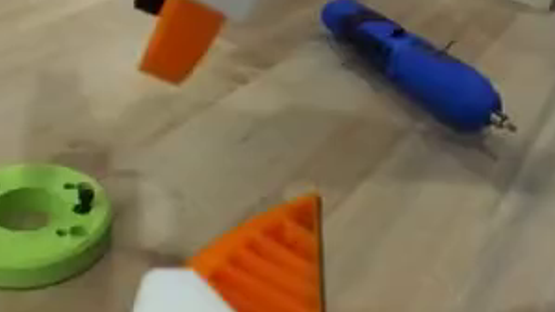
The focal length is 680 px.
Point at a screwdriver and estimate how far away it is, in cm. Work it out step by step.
Position in the image: (411, 60)
Edge pixels: (404, 92), (431, 45)
Size in pixels = √((431 − 404)² + (92 − 45)²) = 54 px
True size ≈ 4.5 cm
Distance = focal length × true size ÷ size in pixels = 680 × 4.5 ÷ 54 = 56.7 cm
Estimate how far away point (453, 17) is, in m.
0.747
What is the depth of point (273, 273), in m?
0.160
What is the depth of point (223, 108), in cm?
52.3
